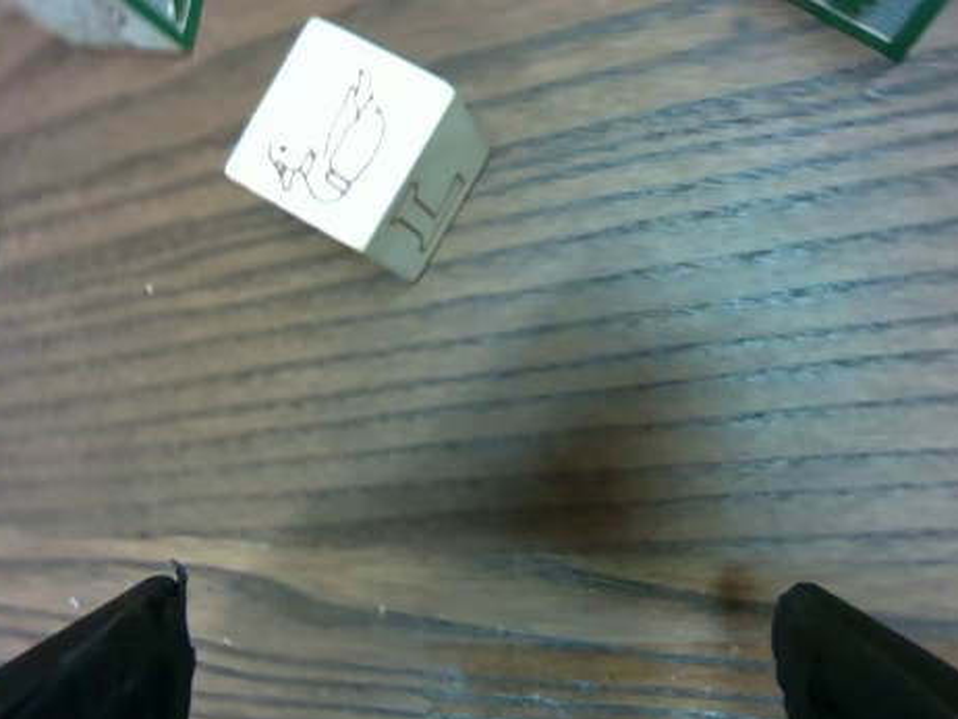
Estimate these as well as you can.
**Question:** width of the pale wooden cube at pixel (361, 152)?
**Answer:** Approximately 4.0 centimeters

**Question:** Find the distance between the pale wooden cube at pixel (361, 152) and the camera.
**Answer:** Approximately 10.9 centimeters

